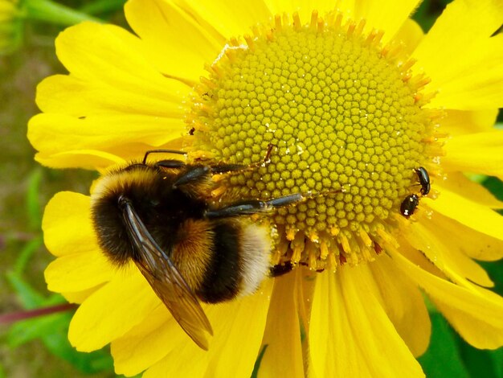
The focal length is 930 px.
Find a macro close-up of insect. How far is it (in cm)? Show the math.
Position in the image: (183, 234)
Edge pixels: (101, 179), (259, 285)
Size in the image = sqrt((259 - 101)**2 + (285 - 179)**2) = 190 px
True size ~ 1.4 cm
Depth = focal length * true size / size in the image = 930 * 1.4 / 190 = 6.9 cm
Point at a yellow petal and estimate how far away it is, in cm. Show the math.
Position in the image: (99, 136)
Edge pixels: (30, 141), (184, 131)
Size in the image = sqrt((184 - 30)**2 + (141 - 131)**2) = 154 px
True size ~ 1.4 cm
Depth = focal length * true size / size in the image = 930 * 1.4 / 154 = 8.5 cm
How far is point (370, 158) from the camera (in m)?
0.074
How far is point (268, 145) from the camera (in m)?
0.073
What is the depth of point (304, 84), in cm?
7.6
